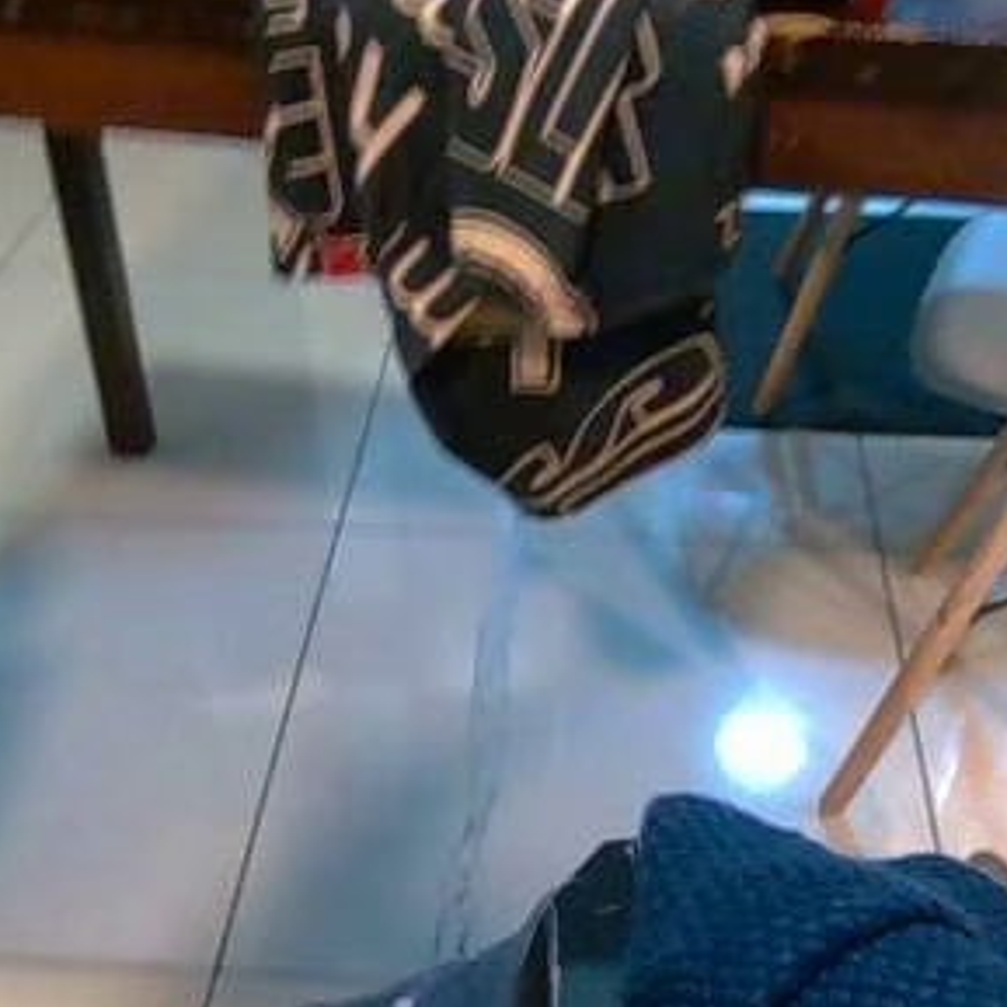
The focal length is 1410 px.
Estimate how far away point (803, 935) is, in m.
0.078
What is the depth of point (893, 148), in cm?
56.7
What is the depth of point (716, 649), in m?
1.350
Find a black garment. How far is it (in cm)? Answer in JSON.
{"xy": [513, 102], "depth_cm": 55.1}
